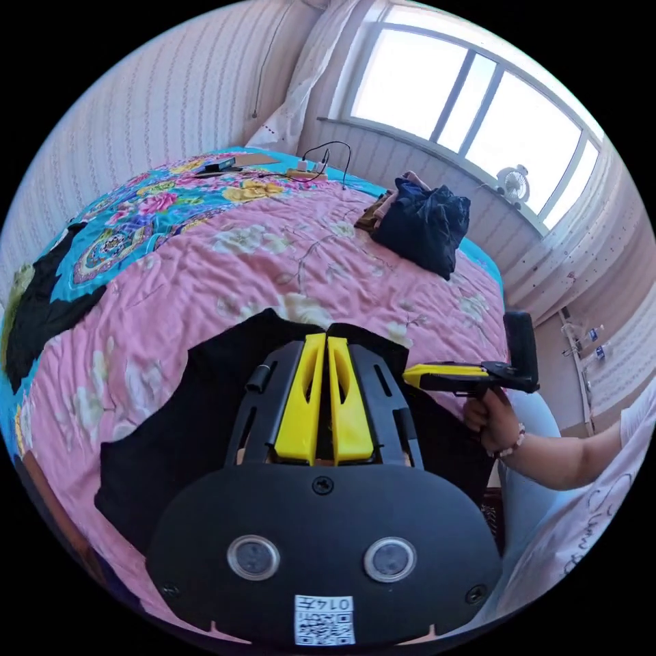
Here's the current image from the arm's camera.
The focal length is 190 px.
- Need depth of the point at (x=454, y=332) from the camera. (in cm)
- 34.7 cm
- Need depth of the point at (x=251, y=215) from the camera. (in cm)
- 39.6 cm
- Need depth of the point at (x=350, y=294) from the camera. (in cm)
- 32.8 cm
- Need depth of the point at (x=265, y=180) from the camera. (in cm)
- 56.0 cm
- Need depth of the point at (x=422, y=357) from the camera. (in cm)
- 28.9 cm
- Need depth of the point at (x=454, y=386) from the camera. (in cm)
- 18.4 cm
